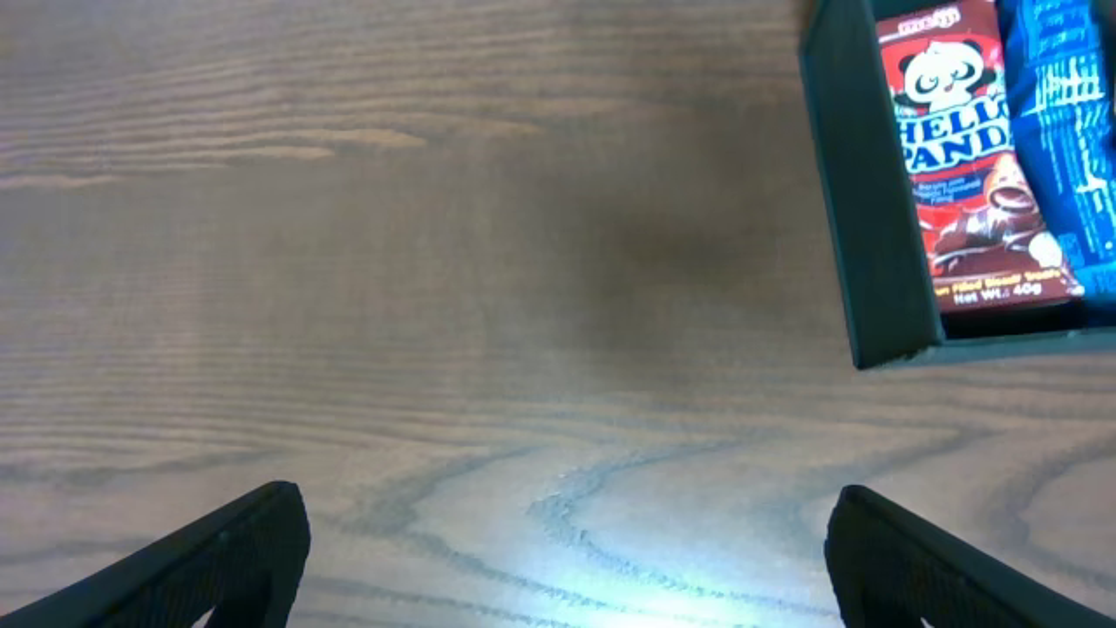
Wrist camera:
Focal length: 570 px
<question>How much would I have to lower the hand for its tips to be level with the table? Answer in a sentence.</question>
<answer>I'd estimate 20.0cm.</answer>
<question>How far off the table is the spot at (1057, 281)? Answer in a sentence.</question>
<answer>Its height is 5.9cm.</answer>
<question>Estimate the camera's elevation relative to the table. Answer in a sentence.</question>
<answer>The camera is at 29.9cm.</answer>
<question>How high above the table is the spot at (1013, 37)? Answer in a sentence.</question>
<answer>Its height is 6.0cm.</answer>
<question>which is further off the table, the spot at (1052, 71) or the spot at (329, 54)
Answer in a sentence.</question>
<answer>It's the spot at (1052, 71).</answer>
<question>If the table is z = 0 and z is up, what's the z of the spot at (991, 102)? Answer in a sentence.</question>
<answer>Its height is 6.3cm.</answer>
